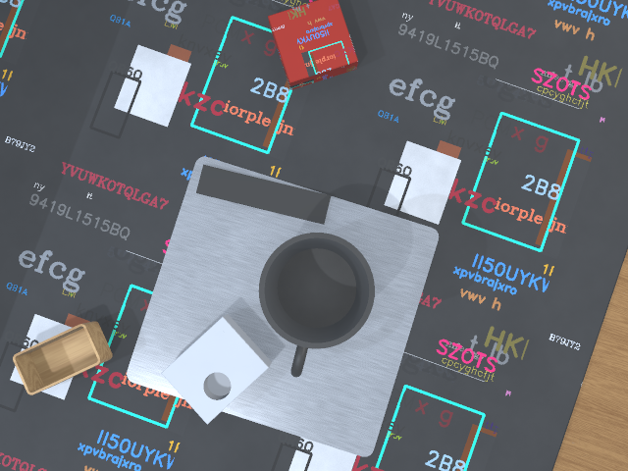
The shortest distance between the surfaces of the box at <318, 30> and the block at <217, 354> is 9.1in.
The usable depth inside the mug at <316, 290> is 3.9in.
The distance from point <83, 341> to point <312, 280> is 9.1in.
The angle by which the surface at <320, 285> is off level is 0 degrees.
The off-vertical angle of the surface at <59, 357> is 90 degrees.
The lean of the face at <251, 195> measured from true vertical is 90 degrees.
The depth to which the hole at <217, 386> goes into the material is 0.9in.
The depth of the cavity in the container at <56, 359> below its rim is 1.4in.
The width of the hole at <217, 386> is 1.0in.
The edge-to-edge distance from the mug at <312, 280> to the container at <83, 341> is 6.4in.
